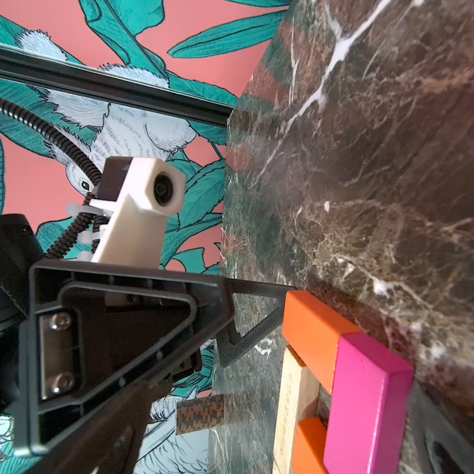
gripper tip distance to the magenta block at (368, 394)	0.034 m.
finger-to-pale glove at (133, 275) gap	No pale glove in this image.
